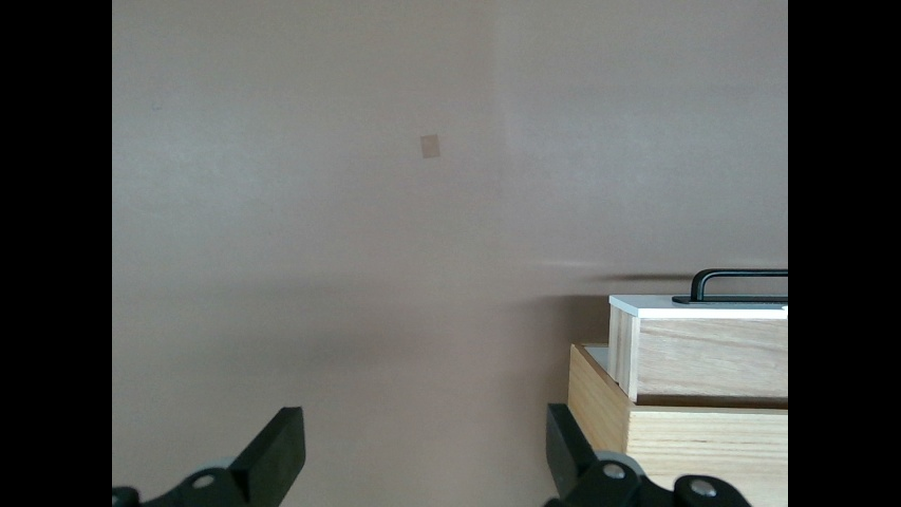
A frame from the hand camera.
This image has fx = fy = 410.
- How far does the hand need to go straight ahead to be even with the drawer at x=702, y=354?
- Around 23.7cm to go.
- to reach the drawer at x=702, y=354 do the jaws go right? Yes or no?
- Yes.
